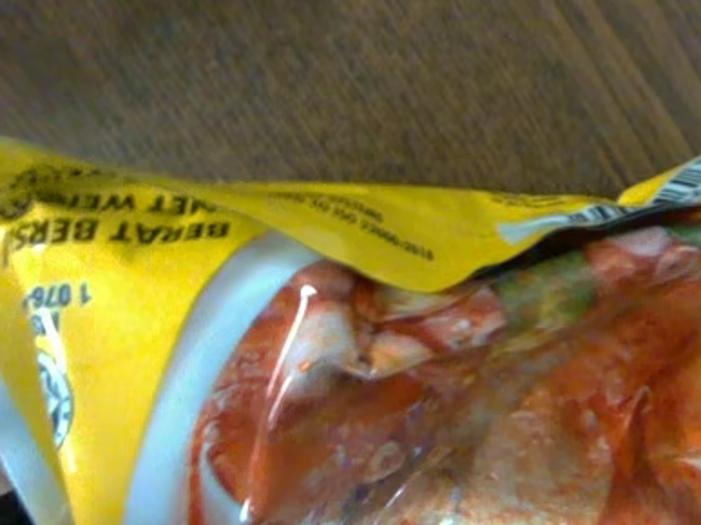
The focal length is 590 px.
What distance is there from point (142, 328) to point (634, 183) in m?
0.08

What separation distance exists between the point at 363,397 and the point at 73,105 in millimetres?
65

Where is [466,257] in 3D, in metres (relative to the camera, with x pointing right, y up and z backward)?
(0.015, 0.001, -0.073)

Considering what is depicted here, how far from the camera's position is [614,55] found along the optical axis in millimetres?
93

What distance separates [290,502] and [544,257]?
0.04 metres

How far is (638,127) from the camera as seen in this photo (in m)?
0.10

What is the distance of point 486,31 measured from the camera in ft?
0.31

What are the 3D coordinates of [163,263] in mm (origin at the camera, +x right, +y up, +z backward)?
(-20, 0, -66)

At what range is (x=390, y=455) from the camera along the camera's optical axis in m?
0.07

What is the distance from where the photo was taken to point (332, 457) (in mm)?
71

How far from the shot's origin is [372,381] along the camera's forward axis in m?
0.07

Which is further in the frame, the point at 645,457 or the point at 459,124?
the point at 459,124

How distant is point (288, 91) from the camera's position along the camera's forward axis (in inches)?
3.77

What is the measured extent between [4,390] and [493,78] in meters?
0.08

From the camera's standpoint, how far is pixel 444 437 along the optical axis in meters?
0.07

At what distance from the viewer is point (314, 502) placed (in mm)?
71

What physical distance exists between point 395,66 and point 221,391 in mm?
58

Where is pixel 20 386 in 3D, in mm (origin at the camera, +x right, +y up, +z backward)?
(-35, -13, -68)

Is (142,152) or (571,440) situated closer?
(571,440)

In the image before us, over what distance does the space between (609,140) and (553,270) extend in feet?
0.12

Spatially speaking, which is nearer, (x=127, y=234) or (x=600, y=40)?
(x=127, y=234)
